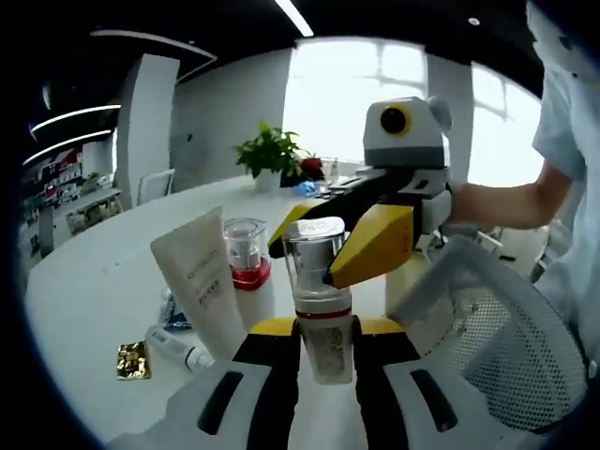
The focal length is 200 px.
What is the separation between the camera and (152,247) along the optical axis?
2.69 inches

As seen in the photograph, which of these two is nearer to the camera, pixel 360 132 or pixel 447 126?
pixel 447 126

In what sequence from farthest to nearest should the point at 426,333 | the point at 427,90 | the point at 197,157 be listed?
the point at 197,157 → the point at 427,90 → the point at 426,333

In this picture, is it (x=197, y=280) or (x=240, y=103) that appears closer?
(x=197, y=280)

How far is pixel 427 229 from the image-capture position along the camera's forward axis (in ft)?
0.324

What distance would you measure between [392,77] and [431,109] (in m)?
2.470

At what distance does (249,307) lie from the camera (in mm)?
154

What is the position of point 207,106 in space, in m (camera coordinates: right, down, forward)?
(-1.650, -1.827, 2.134)

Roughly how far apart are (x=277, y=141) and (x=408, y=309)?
0.964m

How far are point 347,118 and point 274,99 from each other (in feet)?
3.110

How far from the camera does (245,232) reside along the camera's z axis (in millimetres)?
145

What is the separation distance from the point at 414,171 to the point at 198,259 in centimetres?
16.4

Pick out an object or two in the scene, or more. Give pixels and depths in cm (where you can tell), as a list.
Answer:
- potted plant (272, 155): 92.0 cm
- white tube (197, 281): 9.6 cm
- white pump bottle (324, 323): 8.7 cm
- gold sachet (131, 359)
- white mesh chair (492, 328)
- white table (94, 281)

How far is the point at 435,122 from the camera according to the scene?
121 mm

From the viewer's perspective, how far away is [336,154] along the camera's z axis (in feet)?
7.155

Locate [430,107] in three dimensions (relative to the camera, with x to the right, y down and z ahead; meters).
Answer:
(0.092, -0.103, 0.123)

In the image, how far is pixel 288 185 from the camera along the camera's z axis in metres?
1.131

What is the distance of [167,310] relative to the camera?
22.5 centimetres
